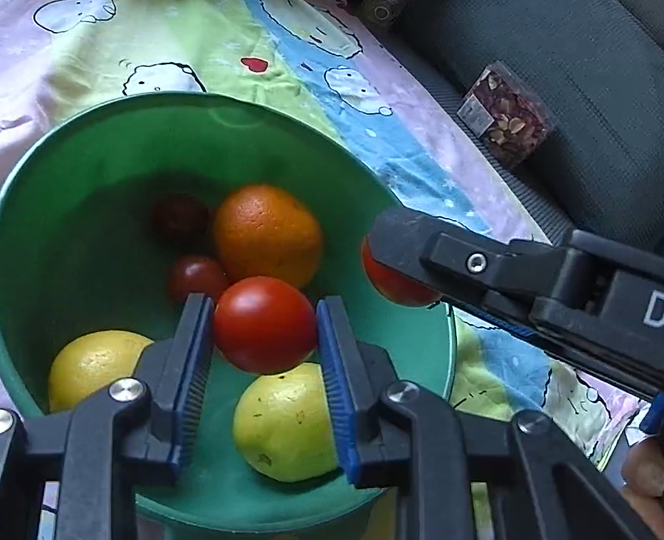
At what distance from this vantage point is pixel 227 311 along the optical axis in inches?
4.53

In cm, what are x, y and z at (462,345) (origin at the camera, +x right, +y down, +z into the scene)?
(9.4, 5.6, 30.2)

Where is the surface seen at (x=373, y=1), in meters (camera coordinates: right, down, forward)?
(0.079, -0.417, 0.596)

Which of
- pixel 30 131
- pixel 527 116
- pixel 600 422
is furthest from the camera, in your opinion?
pixel 527 116

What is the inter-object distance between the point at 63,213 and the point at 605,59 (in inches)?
28.37

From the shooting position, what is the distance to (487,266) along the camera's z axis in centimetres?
10.2

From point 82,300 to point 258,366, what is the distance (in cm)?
12.6

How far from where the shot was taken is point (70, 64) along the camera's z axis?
246 millimetres

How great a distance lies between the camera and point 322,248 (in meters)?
0.240

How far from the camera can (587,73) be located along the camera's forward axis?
53.2 centimetres

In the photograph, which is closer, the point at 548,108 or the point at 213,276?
the point at 213,276

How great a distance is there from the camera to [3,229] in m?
0.121

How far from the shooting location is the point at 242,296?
4.61 inches

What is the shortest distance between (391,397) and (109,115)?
0.173 metres

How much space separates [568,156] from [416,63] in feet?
0.906

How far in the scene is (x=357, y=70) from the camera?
1.592 feet

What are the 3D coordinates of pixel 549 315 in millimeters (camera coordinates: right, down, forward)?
(39, 9, 71)

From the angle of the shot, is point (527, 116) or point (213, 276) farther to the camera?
point (527, 116)

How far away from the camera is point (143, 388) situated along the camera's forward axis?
0.257 ft

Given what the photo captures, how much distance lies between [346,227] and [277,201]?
4.6 cm

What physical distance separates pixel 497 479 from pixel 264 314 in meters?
0.071

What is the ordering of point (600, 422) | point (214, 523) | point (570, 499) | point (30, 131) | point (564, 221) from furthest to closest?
point (564, 221) → point (600, 422) → point (30, 131) → point (214, 523) → point (570, 499)

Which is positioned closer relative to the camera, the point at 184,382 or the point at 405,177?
the point at 184,382
